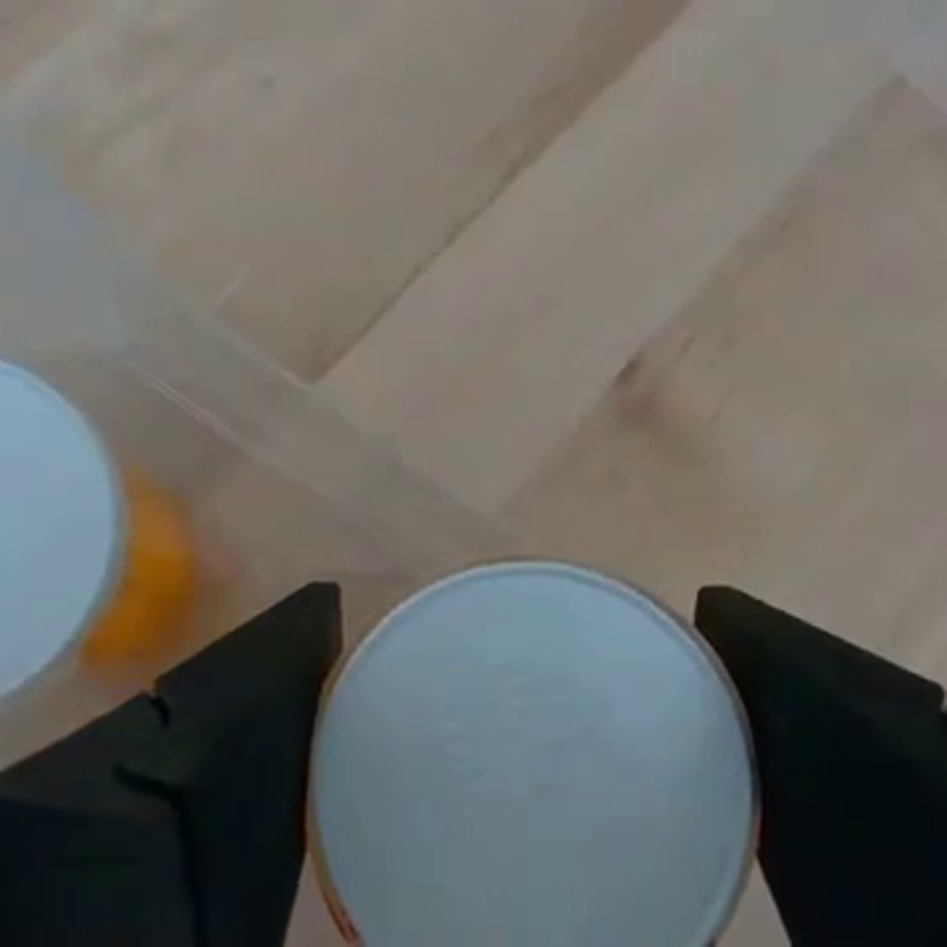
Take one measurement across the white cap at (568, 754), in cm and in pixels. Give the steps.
True size ≈ 4.1 cm
Edge pixels: (314, 754), (748, 754)
Size in the image = 748 - 314 = 434 px
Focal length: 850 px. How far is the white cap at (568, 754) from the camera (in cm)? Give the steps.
Distance = focal length × true size / size in the image = 850 × 4.1 / 434 = 8.0 cm
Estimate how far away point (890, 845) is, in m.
0.067
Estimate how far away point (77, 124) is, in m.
0.188
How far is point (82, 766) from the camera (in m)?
0.061
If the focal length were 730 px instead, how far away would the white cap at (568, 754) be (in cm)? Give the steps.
Distance = focal length × true size / size in the image = 730 × 4.1 / 434 = 6.9 cm
